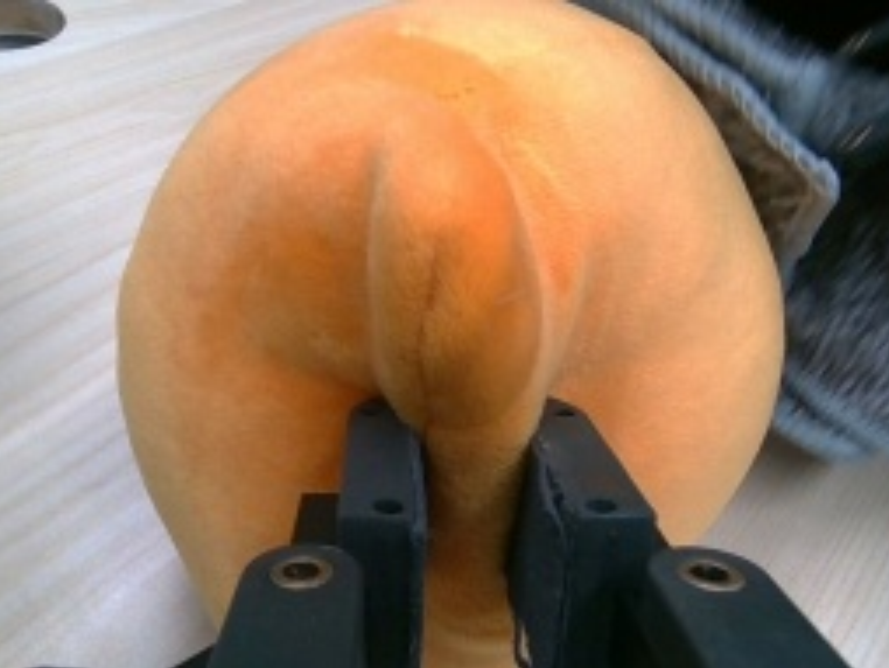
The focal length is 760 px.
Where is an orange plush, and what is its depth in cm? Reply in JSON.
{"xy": [453, 236], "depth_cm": 8.2}
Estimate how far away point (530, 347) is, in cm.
8.8
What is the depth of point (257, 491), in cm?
10.6
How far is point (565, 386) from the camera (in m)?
0.103
